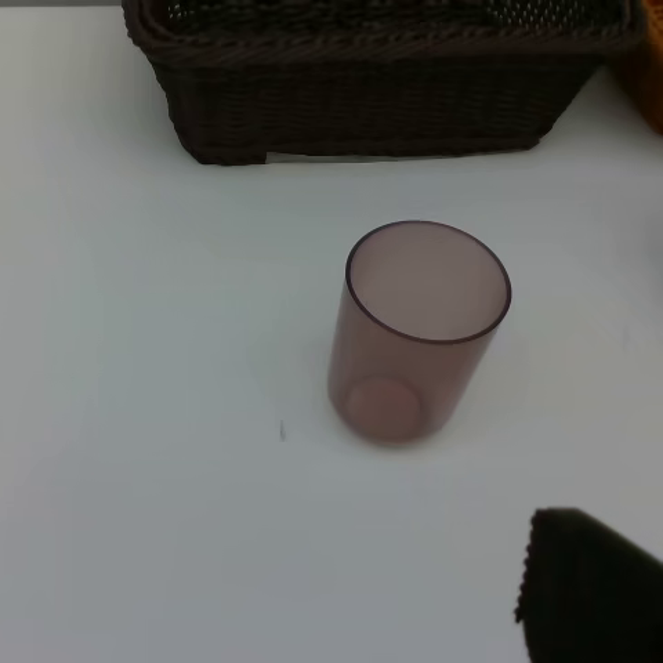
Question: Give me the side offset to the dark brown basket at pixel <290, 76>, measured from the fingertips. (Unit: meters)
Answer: Estimate: 0.034 meters to the right.

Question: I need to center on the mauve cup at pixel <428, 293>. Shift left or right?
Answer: Right!

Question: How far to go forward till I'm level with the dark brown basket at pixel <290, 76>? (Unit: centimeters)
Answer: Roughly 38.6 centimeters ahead of the tips.

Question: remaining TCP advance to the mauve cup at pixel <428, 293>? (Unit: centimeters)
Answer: 26.4 centimeters ahead.

